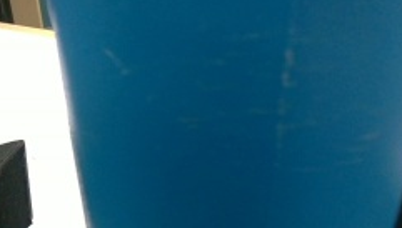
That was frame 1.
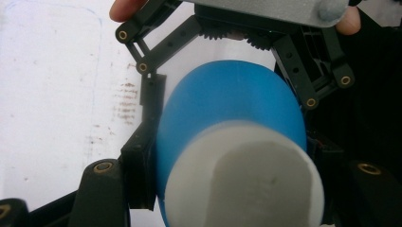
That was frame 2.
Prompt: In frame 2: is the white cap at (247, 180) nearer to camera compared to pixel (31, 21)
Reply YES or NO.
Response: YES

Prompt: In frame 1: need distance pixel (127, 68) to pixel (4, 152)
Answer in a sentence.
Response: That's roughly 6.3 centimeters.

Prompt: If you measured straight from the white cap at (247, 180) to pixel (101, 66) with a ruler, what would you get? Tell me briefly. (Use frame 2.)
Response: 37.1 centimeters

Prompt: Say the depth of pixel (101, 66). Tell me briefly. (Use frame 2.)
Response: 35.8 centimeters, roughly.

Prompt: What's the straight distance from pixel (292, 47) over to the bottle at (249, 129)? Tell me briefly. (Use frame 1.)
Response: 0.8 centimeters or so.

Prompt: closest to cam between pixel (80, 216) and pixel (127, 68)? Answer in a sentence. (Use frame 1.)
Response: Pixel (127, 68) is closest.

